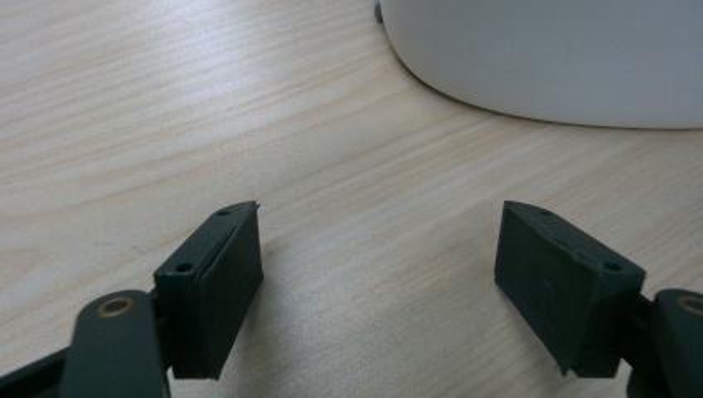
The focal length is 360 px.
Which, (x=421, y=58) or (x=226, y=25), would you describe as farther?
(x=226, y=25)

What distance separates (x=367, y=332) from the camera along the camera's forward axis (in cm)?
9.9

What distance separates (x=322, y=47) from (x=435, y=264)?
109 millimetres

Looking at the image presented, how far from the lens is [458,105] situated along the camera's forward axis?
0.144 m

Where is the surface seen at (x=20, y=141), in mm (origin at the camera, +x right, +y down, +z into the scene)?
(-121, -21, 131)

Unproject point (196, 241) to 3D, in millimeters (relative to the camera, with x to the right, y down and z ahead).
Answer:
(-30, 8, 70)

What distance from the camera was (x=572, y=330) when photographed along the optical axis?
0.068 m

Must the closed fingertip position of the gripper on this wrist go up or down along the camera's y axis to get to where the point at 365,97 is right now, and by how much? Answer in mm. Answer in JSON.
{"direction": "up", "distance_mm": 49}

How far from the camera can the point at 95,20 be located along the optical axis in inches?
6.61

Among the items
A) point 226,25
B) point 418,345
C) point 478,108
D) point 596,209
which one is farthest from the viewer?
point 226,25

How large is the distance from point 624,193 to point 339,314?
0.351ft

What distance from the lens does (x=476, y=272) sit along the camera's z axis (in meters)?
0.109

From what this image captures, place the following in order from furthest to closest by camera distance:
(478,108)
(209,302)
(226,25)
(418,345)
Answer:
(226,25) > (478,108) > (418,345) > (209,302)

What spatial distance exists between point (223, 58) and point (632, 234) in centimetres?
16.9

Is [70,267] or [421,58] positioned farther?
[421,58]

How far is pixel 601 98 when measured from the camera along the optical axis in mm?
133

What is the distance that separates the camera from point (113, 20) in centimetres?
16.8

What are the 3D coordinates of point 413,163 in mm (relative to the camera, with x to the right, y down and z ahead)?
(22, -13, 129)

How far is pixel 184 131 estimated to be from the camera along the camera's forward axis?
0.134 m

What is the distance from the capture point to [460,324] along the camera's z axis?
0.101 meters

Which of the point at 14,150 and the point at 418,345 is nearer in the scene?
the point at 418,345

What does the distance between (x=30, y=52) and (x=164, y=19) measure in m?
0.057

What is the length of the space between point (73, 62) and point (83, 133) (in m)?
0.044

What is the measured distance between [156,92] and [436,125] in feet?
0.370

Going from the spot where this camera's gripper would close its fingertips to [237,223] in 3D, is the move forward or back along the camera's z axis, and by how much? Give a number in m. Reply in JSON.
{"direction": "back", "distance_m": 0.036}

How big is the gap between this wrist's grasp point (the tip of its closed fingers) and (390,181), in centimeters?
1.8

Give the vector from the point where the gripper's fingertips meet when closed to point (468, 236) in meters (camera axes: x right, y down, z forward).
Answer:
(0.028, 0.004, 0.001)
